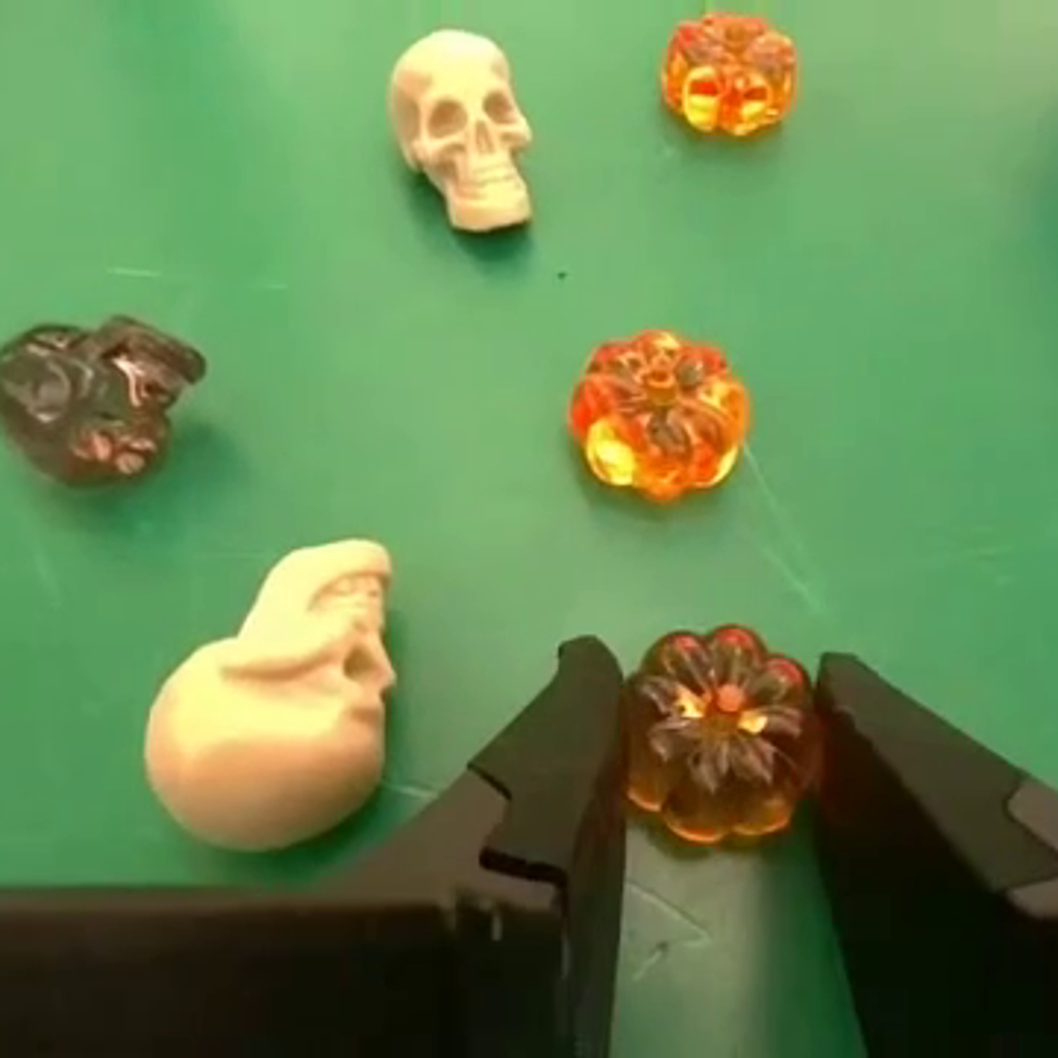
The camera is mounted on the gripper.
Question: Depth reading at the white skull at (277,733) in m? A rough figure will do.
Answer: approximately 0.09 m

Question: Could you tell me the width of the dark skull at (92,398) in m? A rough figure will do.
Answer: approximately 0.02 m

